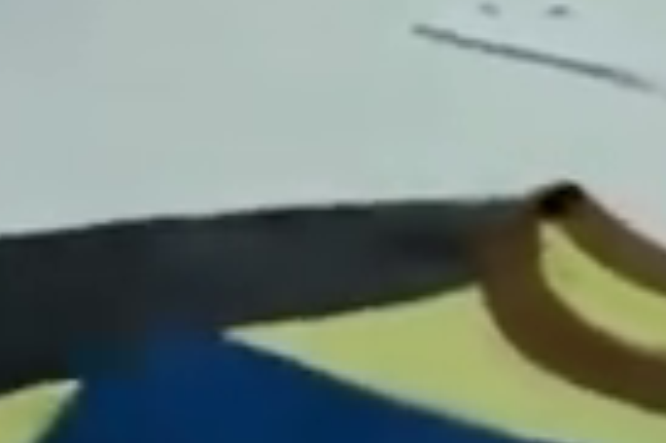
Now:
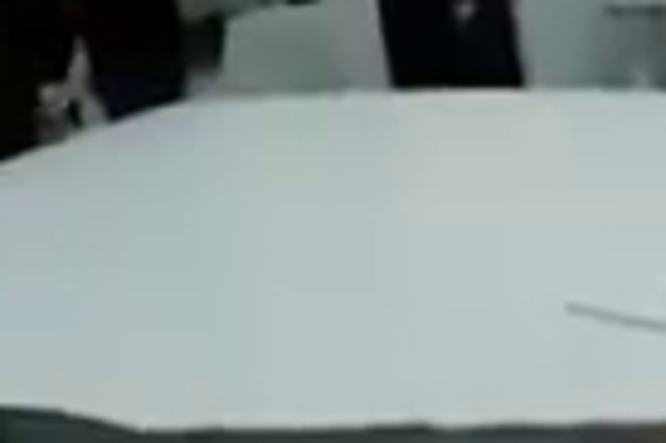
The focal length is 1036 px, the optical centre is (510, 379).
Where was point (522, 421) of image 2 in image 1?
[299, 204]
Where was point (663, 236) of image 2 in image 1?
out of view
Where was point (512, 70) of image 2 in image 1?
out of view
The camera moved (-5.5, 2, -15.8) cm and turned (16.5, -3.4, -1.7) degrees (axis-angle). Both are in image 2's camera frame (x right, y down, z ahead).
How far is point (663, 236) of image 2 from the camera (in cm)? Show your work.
In image 1: out of view, so can't triangulate
Depth by eye ≈ 74.8 cm
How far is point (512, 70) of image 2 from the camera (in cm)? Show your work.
In image 1: out of view, so can't triangulate
Depth by eye ≈ 289.0 cm
